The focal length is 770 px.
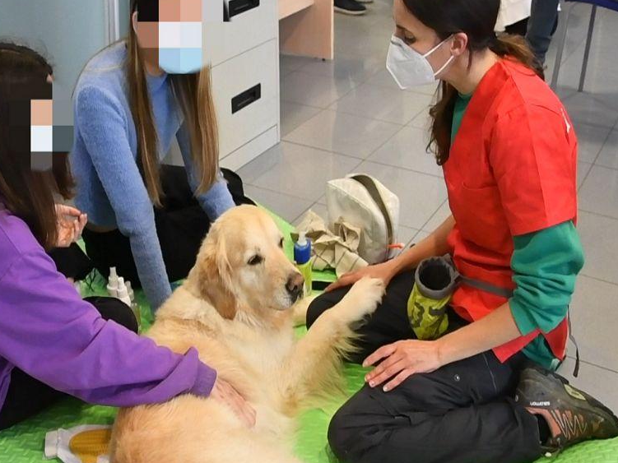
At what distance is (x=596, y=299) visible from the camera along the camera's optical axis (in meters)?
2.63

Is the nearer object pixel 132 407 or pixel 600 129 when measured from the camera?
pixel 132 407

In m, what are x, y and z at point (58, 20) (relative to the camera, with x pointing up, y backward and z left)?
(0.82, -2.96, 0.97)

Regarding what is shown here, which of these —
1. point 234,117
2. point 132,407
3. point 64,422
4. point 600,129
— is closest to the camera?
point 132,407

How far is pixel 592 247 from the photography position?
2.93 meters

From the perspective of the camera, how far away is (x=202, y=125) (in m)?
2.30

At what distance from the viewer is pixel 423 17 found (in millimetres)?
1712

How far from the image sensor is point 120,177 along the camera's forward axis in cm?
210

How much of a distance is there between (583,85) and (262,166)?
200cm

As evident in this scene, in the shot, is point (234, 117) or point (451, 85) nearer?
point (451, 85)

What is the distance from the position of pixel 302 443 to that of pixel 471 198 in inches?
29.6

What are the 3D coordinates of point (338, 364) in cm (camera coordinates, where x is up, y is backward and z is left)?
(-36, -210, -8)

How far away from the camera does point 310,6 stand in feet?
15.7

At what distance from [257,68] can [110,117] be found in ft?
4.63

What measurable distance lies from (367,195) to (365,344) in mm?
630

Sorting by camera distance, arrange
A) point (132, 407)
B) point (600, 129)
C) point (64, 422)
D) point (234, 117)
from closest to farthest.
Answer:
point (132, 407) → point (64, 422) → point (234, 117) → point (600, 129)

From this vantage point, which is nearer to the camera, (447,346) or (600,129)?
(447,346)

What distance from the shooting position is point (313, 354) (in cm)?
204

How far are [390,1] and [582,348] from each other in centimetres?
415

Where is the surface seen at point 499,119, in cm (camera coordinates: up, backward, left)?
(23, -165, -40)

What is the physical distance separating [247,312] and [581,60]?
357 centimetres

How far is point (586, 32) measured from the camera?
5255mm

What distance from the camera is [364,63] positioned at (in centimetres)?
479
